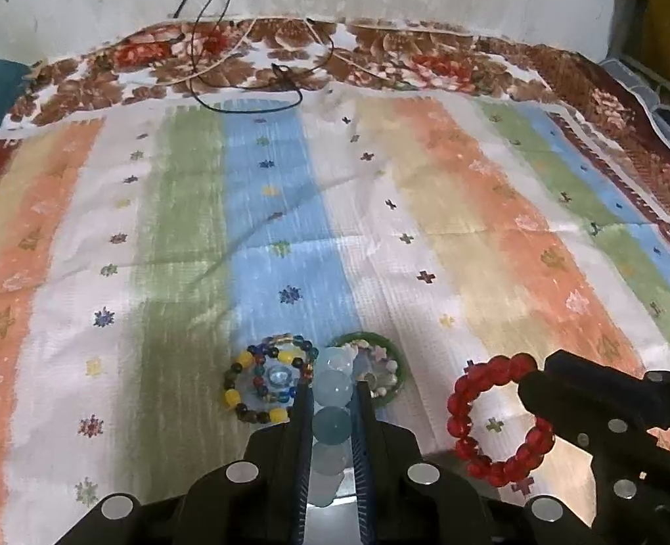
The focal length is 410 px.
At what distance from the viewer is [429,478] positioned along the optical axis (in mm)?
74

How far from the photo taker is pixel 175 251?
0.408 meters

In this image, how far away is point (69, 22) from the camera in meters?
0.681

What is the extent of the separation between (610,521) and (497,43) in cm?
118.7

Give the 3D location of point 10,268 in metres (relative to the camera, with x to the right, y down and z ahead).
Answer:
(-0.383, -0.012, 0.365)

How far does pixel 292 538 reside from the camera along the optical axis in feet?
0.205

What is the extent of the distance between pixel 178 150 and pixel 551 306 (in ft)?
1.745

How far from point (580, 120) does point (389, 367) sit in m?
0.904

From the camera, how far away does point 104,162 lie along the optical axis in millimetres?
511

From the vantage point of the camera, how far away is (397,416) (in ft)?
1.011

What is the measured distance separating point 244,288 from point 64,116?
1.912 feet

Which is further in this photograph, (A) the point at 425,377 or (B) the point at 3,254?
(B) the point at 3,254

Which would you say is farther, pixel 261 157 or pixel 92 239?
pixel 261 157

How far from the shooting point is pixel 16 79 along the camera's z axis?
0.621 metres

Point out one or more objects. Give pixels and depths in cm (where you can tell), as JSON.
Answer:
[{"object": "striped cloth", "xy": [167, 273], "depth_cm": 38.7}, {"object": "pale blue bead bracelet", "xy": [332, 424]}, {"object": "green bangle", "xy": [393, 355]}, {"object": "multicoloured bead bracelet", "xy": [252, 371]}]

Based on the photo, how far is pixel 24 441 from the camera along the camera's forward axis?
0.787ft

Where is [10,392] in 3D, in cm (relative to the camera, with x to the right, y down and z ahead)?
(-29.5, 10.3, 26.6)

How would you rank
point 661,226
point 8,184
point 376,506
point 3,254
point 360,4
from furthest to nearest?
point 360,4 → point 661,226 → point 8,184 → point 3,254 → point 376,506
